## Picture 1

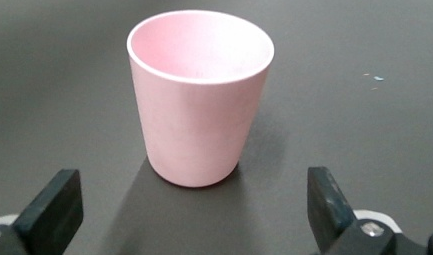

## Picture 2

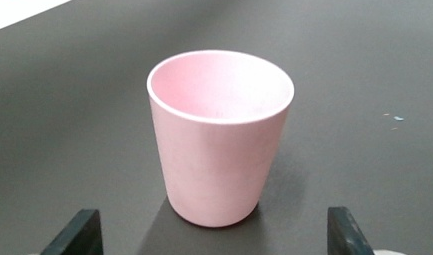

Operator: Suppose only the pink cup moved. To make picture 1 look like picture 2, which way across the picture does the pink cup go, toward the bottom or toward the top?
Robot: toward the bottom
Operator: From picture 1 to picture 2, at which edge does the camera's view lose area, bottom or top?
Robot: bottom
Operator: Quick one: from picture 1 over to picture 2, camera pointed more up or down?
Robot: up
